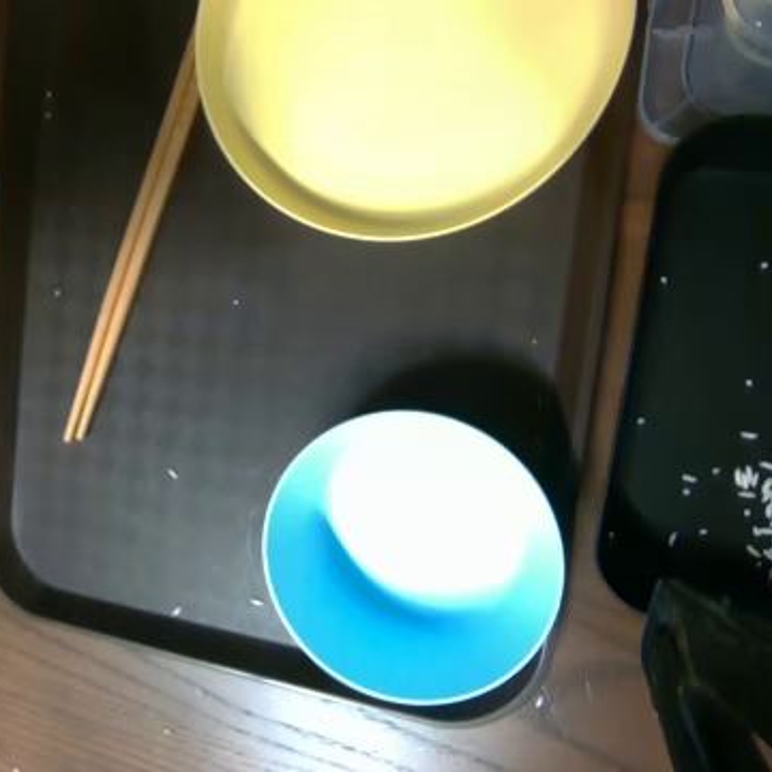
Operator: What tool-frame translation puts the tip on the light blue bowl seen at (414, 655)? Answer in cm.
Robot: Roughly 5.3 centimetres right, 16.2 centimetres down and 15.5 centimetres forward.
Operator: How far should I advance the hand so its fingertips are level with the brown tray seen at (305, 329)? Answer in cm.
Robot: 24.2 centimetres more.
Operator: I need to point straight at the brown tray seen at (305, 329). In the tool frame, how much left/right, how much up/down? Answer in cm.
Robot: The in-plane displacement from the gripper axis to the brown tray seen at (305, 329) amounts to 0.5 centimetres right and 4.4 centimetres down.
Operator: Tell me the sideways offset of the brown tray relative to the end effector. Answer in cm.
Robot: 0.5 centimetres right or so.
